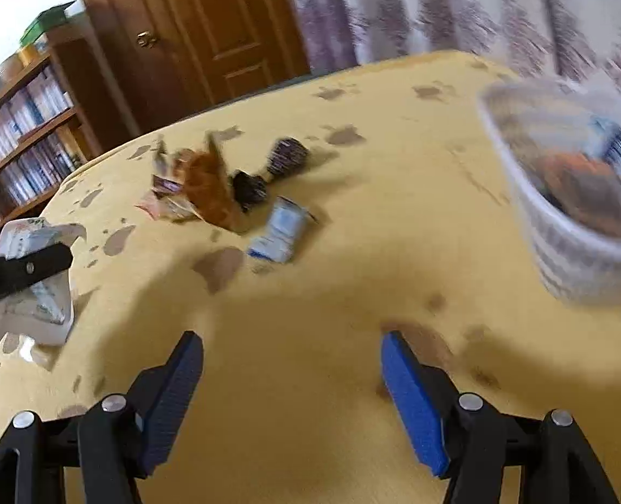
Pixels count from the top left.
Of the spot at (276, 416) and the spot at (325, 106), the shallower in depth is the spot at (276, 416).
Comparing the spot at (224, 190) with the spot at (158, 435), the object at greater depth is the spot at (224, 190).
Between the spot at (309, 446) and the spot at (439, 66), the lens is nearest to the spot at (309, 446).
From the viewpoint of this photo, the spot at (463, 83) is 36.0 centimeters away.
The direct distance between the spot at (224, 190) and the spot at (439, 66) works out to 40.0 centimeters.
